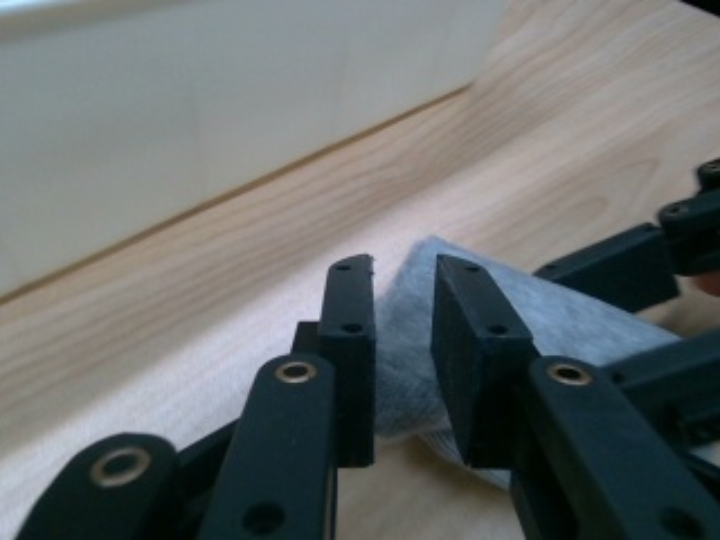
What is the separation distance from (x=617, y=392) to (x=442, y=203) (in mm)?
132

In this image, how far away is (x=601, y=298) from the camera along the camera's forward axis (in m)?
0.14

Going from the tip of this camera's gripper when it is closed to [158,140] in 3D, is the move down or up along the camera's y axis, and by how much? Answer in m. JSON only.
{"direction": "up", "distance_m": 0.042}

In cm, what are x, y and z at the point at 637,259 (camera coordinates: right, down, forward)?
(7.4, -0.3, 13.0)

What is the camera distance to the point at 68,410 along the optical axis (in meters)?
0.12

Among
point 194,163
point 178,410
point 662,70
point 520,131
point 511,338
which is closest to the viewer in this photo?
point 511,338

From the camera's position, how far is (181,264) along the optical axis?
0.15 metres

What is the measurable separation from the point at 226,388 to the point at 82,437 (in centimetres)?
3.5

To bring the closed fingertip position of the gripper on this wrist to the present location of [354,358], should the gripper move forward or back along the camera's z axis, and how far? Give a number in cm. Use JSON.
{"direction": "back", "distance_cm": 3.8}

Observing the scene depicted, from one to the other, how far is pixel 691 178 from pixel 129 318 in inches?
9.45

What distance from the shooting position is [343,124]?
7.42 inches

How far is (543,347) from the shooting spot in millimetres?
97

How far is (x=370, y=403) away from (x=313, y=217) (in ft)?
0.35

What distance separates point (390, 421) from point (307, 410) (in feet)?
0.12

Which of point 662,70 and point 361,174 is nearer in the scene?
point 361,174

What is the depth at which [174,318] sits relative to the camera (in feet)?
0.46

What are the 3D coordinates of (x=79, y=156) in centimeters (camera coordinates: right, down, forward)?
(-7.0, -2.8, 11.9)

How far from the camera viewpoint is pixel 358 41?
0.533ft

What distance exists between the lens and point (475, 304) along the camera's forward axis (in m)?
0.08

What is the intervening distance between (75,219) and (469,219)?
5.13 inches

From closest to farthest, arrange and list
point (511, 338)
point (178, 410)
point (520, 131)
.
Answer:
point (511, 338) < point (178, 410) < point (520, 131)

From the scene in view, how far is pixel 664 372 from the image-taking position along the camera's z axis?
0.08 m

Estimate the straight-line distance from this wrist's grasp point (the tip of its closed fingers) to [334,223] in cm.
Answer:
6.8

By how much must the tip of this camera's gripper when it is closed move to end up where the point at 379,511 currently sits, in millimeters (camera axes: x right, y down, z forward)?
(-5, 51, 2)

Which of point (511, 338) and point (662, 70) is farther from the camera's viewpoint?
point (662, 70)

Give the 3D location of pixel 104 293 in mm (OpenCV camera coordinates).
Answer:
(-75, 7, 142)

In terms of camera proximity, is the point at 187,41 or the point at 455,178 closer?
the point at 187,41
